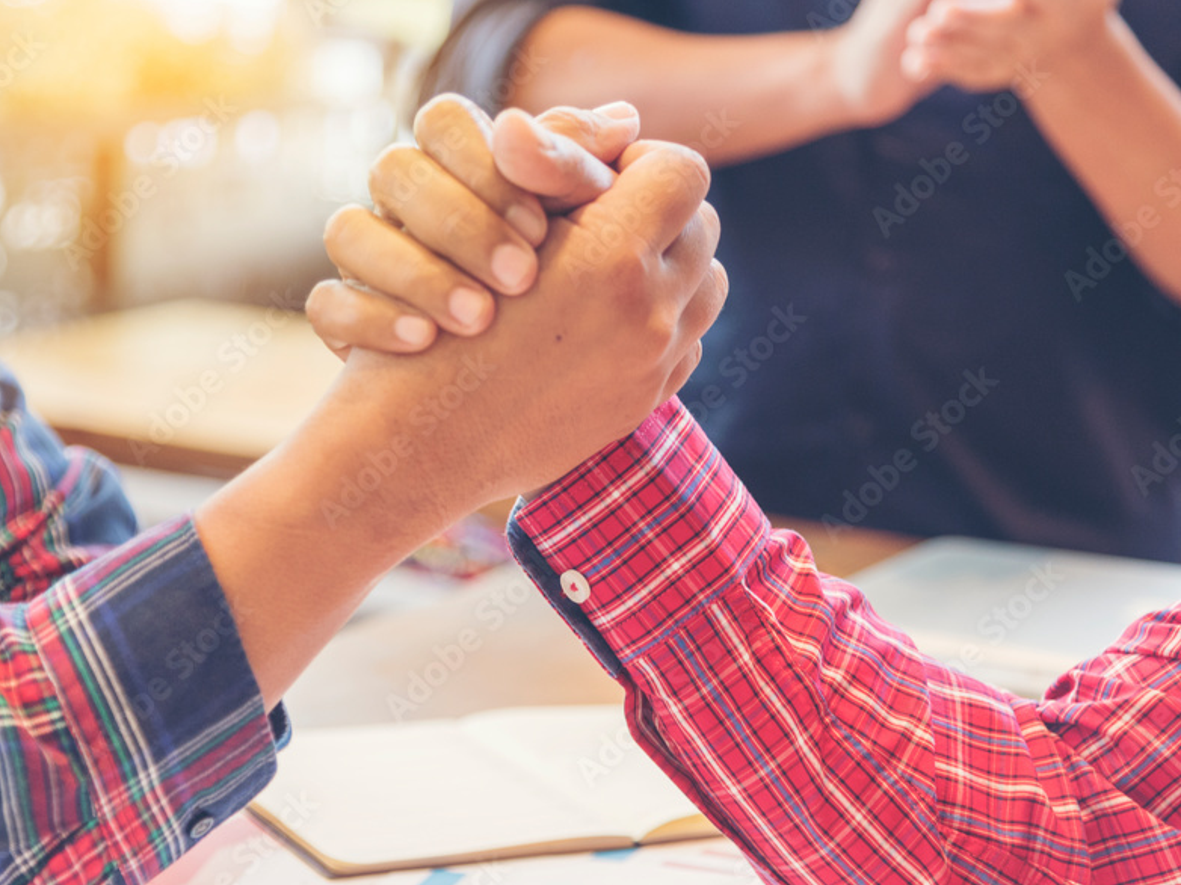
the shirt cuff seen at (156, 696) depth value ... 675 mm
